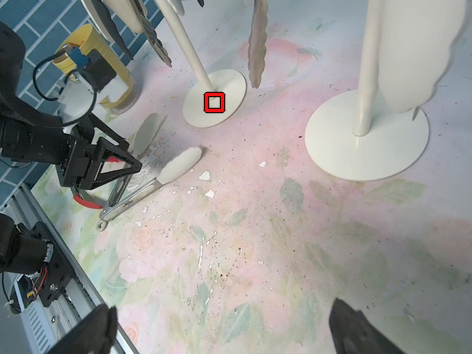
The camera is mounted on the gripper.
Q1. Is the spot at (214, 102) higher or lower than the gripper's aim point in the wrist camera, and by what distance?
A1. Up by 0.7 inches

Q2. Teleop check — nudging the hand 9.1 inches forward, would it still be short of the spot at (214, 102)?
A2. Yes

